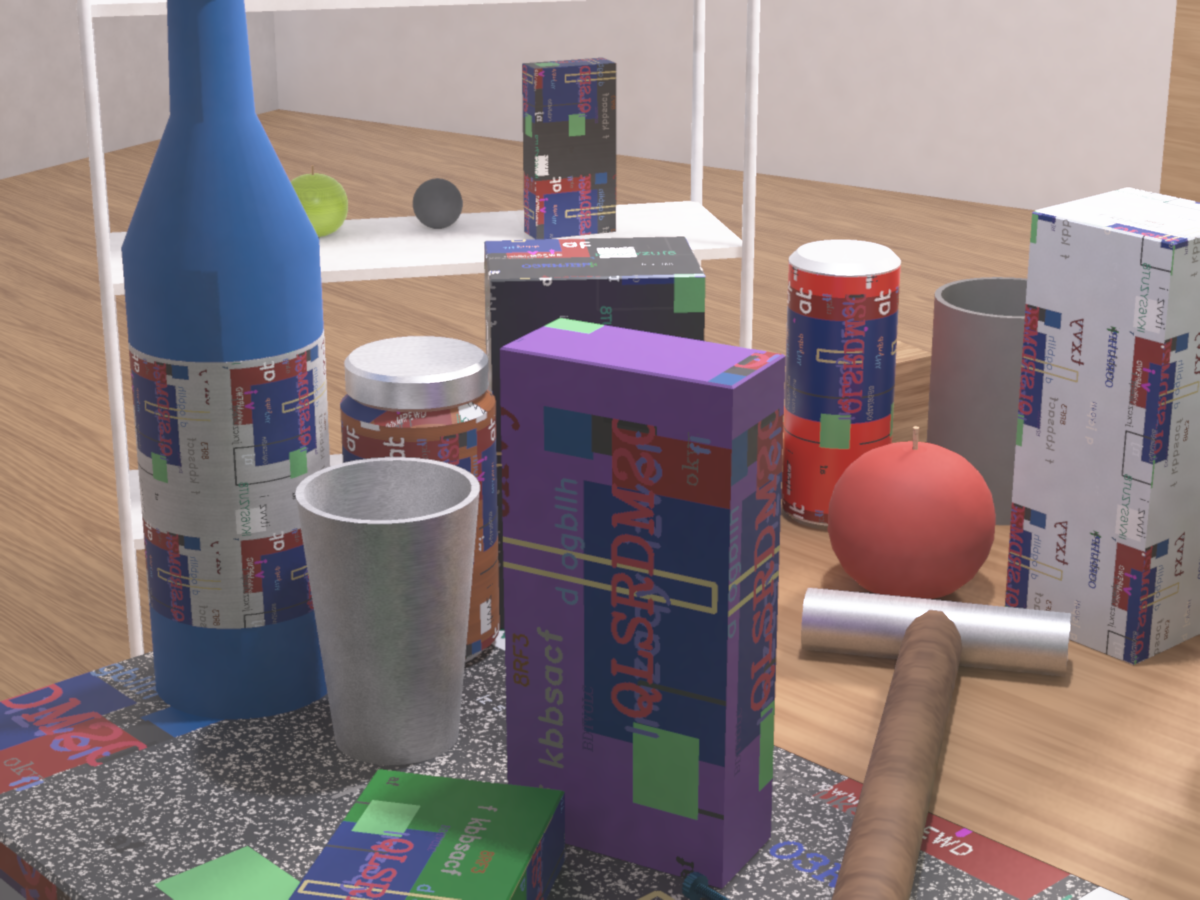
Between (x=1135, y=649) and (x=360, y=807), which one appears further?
(x=1135, y=649)

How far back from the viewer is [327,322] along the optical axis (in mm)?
3854

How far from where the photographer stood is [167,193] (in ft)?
2.647

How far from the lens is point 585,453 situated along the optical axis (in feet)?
2.353

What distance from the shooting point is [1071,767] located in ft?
2.710

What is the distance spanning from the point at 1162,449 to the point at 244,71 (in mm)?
396

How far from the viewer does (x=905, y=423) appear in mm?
1154

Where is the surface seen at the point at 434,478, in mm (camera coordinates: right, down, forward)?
(-65, 11, 843)

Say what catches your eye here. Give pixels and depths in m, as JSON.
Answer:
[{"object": "can", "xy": [836, 367], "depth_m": 1.019}, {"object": "box", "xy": [643, 589], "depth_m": 0.722}]

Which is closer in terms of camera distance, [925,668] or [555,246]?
[925,668]

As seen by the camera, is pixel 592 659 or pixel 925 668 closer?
pixel 592 659

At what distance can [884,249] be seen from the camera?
1031 mm

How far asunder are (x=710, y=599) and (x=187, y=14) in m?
0.293

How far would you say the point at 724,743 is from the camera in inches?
28.54

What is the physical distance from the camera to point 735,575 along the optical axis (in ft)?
2.324

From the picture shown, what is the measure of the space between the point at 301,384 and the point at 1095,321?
0.323 meters

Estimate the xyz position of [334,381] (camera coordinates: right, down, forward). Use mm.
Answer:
(-435, -112, 3538)

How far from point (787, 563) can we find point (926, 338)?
2.800 meters
